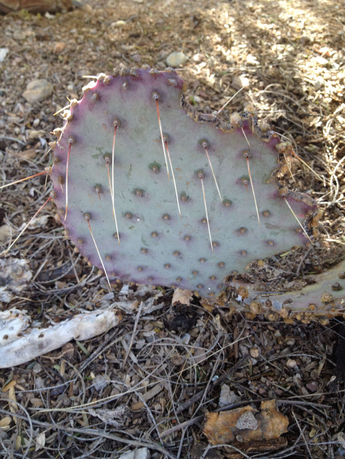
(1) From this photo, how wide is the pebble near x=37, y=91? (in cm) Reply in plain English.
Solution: 2.4 cm wide.
